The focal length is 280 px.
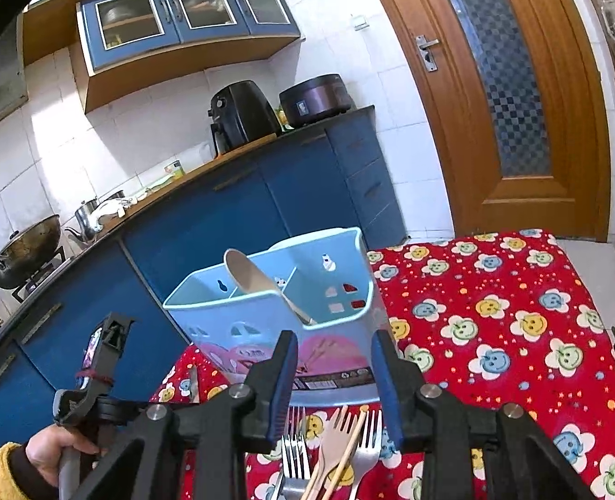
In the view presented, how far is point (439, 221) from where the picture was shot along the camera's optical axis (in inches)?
56.00

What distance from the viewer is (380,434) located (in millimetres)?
190

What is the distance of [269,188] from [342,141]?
46.5 centimetres

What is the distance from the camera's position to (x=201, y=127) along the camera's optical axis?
1.217m

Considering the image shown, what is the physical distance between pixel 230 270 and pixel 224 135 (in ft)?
3.364

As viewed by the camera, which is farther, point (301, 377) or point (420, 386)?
point (301, 377)

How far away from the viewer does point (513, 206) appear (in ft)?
3.496

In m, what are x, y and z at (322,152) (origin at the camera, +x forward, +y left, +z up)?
(1.063, -0.054, 0.385)

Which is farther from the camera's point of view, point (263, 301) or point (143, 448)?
point (263, 301)

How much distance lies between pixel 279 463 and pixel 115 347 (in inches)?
7.37

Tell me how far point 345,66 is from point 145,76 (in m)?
0.967

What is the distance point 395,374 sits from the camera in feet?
0.276

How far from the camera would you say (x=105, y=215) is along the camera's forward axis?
1.723 ft

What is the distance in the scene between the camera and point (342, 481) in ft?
0.540

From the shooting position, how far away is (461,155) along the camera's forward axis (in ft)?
3.696

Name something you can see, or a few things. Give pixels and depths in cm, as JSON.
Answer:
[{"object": "wooden spoon", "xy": [252, 277], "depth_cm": 20.1}]

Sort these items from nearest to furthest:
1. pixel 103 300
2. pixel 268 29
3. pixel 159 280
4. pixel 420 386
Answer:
pixel 420 386, pixel 103 300, pixel 159 280, pixel 268 29

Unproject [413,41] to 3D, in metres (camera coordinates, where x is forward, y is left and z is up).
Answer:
(0.943, -0.441, 0.950)
